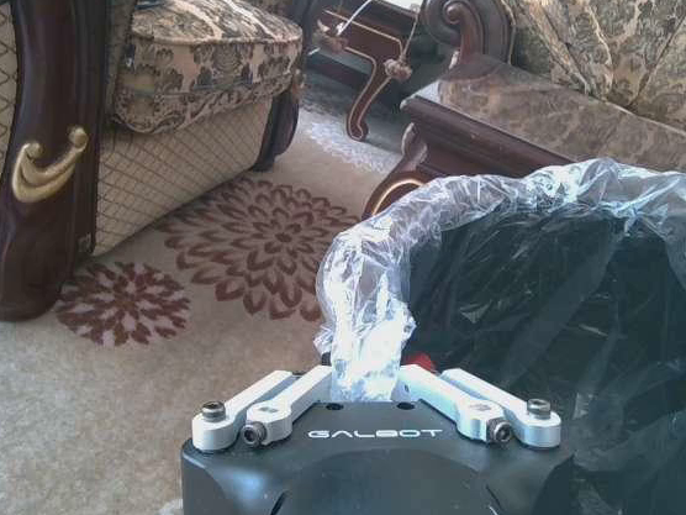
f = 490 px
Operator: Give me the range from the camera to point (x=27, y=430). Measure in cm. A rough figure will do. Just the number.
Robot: 61
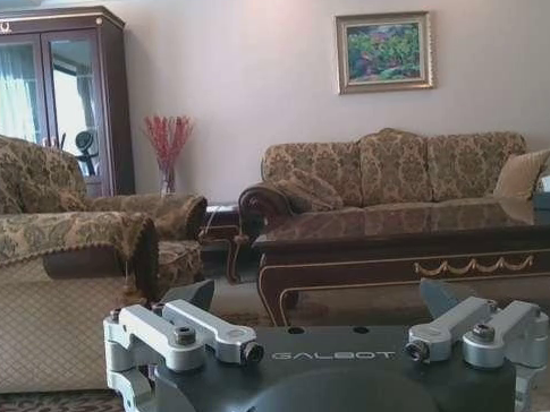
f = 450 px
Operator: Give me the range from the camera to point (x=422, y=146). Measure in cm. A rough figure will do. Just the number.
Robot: 337
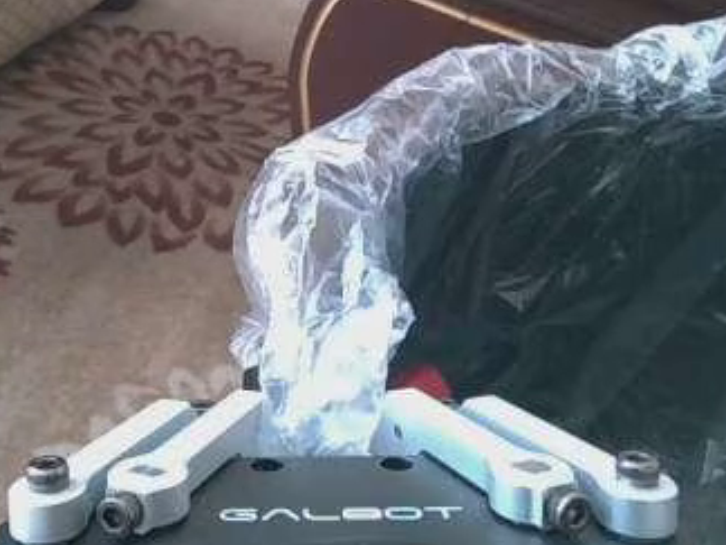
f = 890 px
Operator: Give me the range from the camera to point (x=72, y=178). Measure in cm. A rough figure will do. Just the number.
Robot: 102
